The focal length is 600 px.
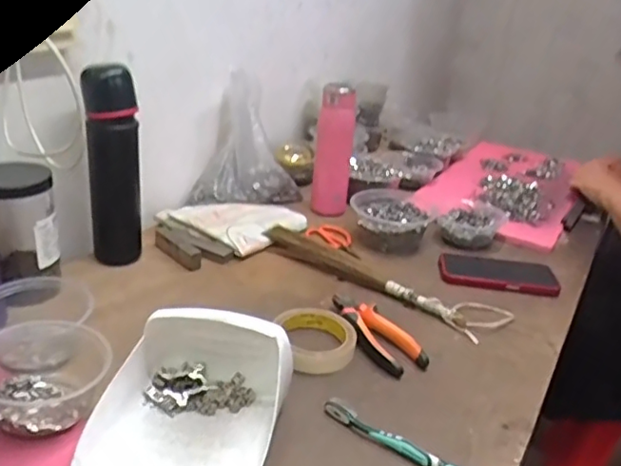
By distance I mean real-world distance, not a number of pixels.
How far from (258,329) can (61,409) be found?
0.620 ft

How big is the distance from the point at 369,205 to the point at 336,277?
0.597 feet

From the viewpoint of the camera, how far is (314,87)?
131.0 centimetres

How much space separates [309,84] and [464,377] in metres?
0.848

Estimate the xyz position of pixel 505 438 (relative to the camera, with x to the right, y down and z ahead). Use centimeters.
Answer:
(19.0, 20.1, 58.1)

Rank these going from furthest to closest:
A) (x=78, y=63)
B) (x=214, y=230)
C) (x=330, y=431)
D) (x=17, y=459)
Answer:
(x=214, y=230) → (x=78, y=63) → (x=330, y=431) → (x=17, y=459)

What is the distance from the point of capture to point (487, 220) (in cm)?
102.4

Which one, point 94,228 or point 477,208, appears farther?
point 477,208

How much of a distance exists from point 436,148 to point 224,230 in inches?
25.37

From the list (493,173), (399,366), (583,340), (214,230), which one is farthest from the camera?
(493,173)

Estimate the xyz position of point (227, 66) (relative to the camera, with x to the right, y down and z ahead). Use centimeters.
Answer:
(-13.9, -28.1, 100.3)

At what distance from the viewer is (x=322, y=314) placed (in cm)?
70.6

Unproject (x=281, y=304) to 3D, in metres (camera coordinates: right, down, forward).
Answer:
(-0.038, 0.097, 0.802)

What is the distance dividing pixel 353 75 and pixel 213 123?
574mm

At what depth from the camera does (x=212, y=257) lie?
838 mm

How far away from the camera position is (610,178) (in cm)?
117.8

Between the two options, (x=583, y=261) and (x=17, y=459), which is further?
(x=583, y=261)

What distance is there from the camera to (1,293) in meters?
0.605

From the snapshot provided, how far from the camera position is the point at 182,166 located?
38.50 inches

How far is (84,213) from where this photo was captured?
0.822 meters

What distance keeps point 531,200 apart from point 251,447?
34.62 inches

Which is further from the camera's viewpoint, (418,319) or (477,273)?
(477,273)

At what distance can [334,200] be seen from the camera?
102.5 centimetres
